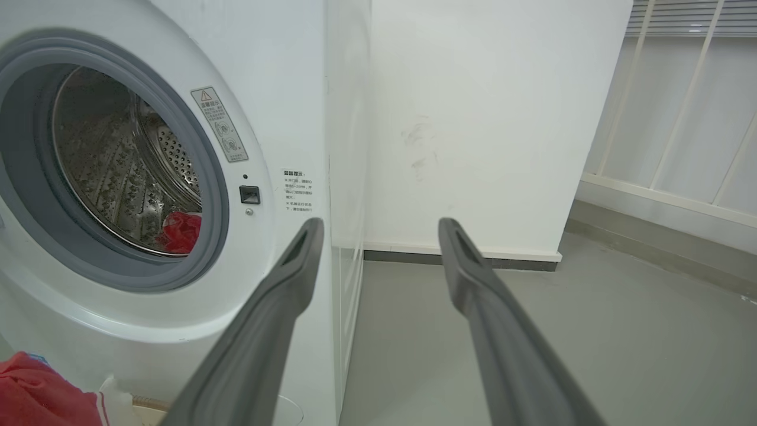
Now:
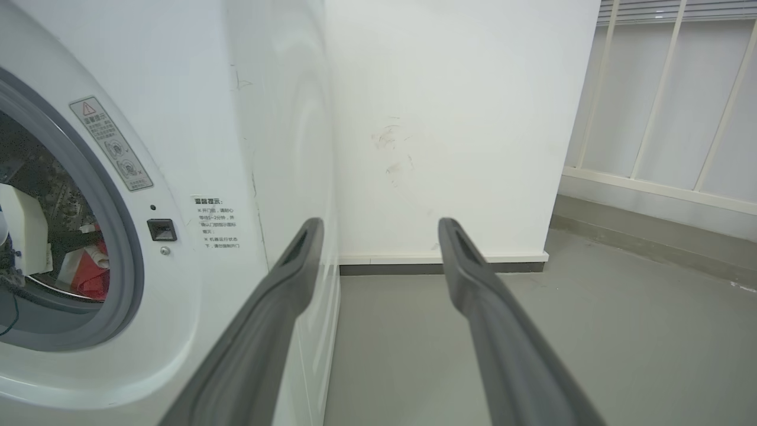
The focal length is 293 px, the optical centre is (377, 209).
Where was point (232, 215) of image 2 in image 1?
[310, 185]
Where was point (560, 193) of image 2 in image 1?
[578, 198]
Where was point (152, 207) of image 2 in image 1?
[245, 176]
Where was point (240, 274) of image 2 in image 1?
hidden
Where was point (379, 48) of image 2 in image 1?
[415, 51]
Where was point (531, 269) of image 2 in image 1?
[544, 268]
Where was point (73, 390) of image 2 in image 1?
[147, 328]
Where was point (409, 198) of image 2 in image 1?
[432, 192]
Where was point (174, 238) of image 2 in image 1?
[258, 201]
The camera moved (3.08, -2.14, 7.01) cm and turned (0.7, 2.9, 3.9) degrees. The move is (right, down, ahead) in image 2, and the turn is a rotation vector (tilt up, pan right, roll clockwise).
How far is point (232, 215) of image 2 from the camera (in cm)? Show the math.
Match in image 1: (310, 185)
Lens distortion: small
With the camera's turn undone = (310, 185) rotated by (-0.7, -2.9, -3.9) degrees = (293, 193)
Parallax in x = 293 - 232 = 61 px
Pixels from centre = 293 - 377 = -84 px
Depth = (focal length · move right - pixels from centre · move ahead) / parallax = (293 · 3.08 - (-84) · 7.01) / 61 = (902.44 - (-588.84)) / 61 = 1491.28 / 61 = 24.4 cm
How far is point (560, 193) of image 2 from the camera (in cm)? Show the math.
Match in image 1: (578, 198)
Lens distortion: small
With the camera's turn undone = (578, 198) rotated by (-0.7, -2.9, -3.9) degrees = (556, 189)
Parallax in x = 556 - 560 = -4 px, too small to triangulate
Depth by eye ≈ 142.3 cm
